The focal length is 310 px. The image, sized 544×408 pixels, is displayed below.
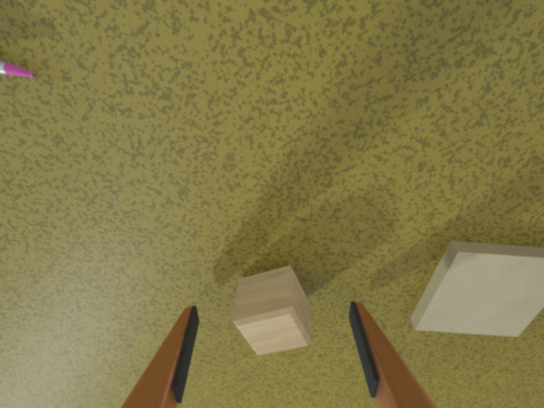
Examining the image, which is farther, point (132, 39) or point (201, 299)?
point (201, 299)

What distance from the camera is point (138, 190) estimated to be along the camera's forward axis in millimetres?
104

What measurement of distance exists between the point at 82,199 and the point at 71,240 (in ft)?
0.070

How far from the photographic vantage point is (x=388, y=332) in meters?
0.145

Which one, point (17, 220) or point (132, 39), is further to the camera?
point (17, 220)

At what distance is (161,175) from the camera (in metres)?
0.101

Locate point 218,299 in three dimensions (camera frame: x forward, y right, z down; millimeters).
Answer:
(134, -23, 41)

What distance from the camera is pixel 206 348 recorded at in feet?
0.509

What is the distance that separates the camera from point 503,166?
9.7 cm

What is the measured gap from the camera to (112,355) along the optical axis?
0.160 meters

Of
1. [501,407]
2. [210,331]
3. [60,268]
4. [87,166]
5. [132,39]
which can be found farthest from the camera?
[501,407]

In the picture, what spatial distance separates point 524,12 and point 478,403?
0.202 metres

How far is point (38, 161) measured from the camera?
0.099 meters

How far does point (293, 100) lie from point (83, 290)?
0.385ft

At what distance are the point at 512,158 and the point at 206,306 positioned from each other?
0.125 meters

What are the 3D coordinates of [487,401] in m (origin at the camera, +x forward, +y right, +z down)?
(0.180, 0.124, 0.114)

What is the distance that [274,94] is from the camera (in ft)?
0.283
